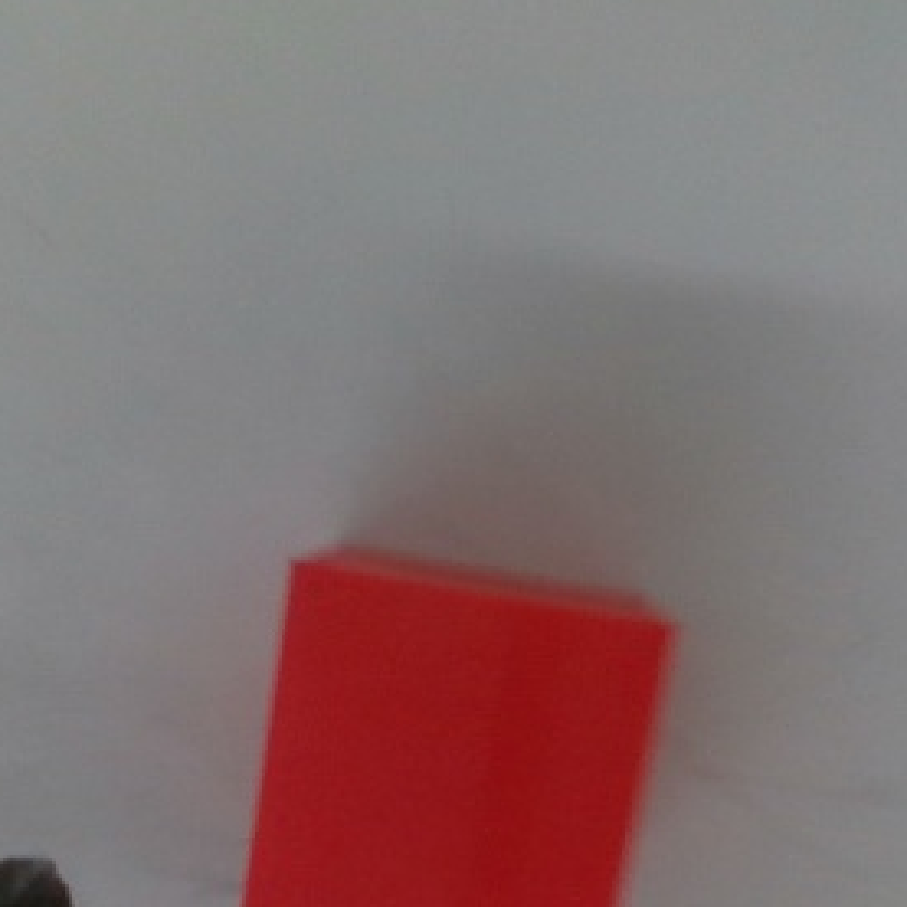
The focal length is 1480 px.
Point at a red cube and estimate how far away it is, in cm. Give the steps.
Location: (466, 689)
Endpoints: (270, 733), (638, 798)
Span in pixels = √((638 − 270)² + (798 − 733)²) = 374 px
Physical span ≈ 4.5 cm
Depth = focal length × physical span ÷ span in pixels = 1480 × 4.5 ÷ 374 = 17.8 cm
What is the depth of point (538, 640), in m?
0.177
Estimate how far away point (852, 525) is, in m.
0.243
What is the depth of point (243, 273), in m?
0.243
